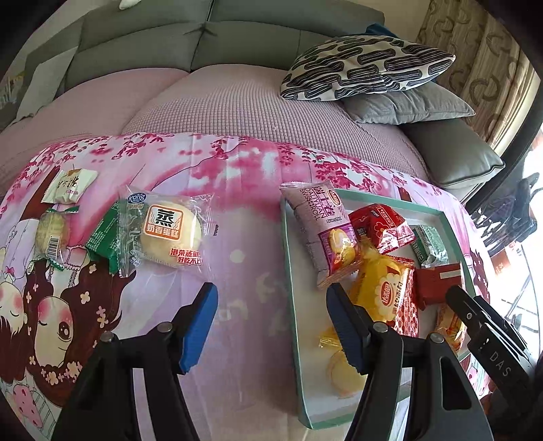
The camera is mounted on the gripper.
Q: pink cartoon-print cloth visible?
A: Yes.
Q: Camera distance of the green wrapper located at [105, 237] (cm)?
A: 14.9 centimetres from the camera.
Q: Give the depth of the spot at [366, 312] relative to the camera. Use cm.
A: The depth is 8.5 centimetres.
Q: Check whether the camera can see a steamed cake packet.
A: Yes.
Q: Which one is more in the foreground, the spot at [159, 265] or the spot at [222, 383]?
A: The nearer one is the spot at [222, 383].
